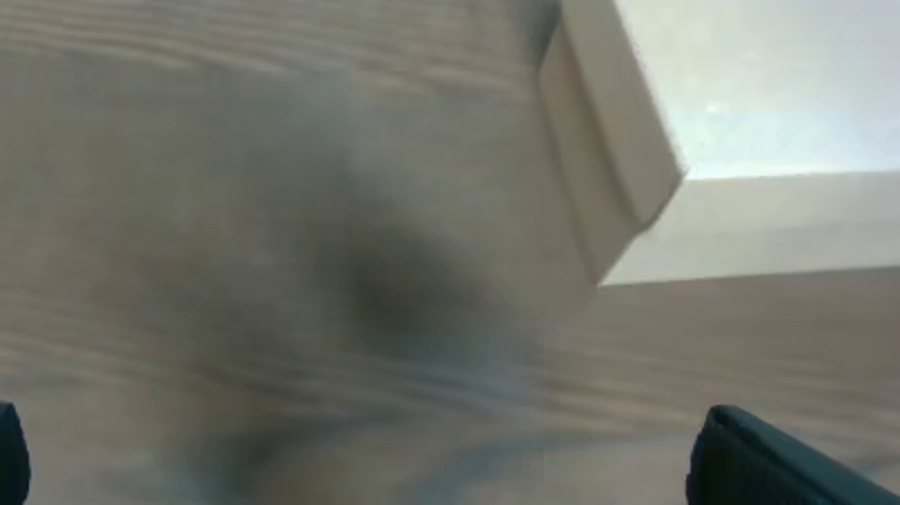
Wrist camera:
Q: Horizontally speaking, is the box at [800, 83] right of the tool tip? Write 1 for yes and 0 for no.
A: 1
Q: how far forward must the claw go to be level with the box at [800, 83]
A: approximately 8.1 inches
